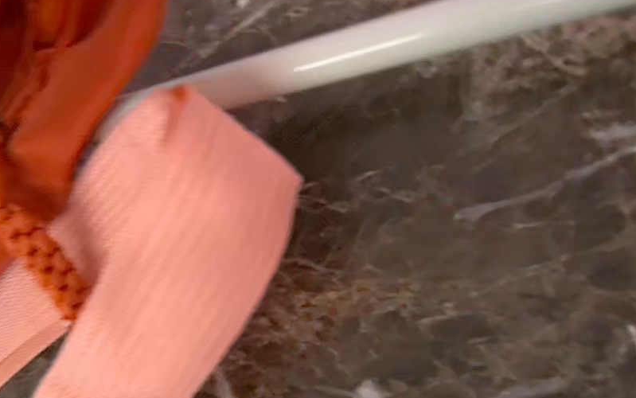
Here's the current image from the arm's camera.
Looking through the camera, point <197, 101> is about 0.133 m away.
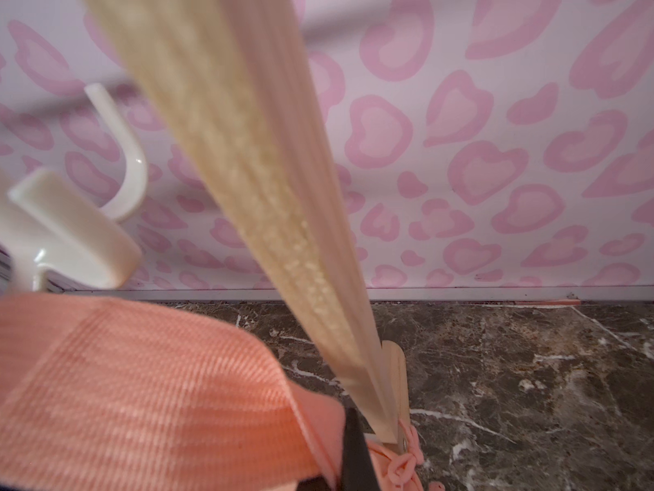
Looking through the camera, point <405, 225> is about 0.360 m away.
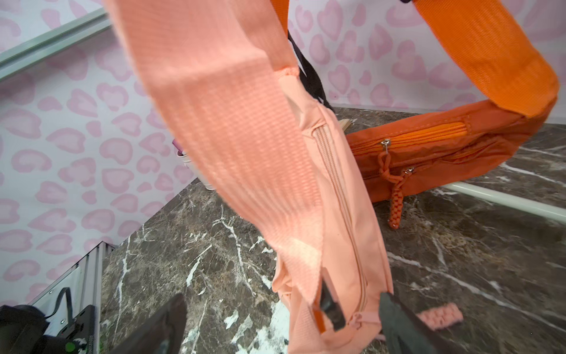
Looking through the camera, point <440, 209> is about 0.275 m away.
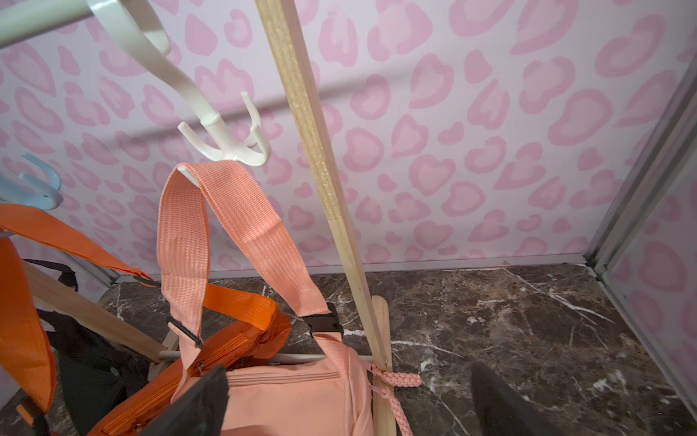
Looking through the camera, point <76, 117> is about 0.429 m away.
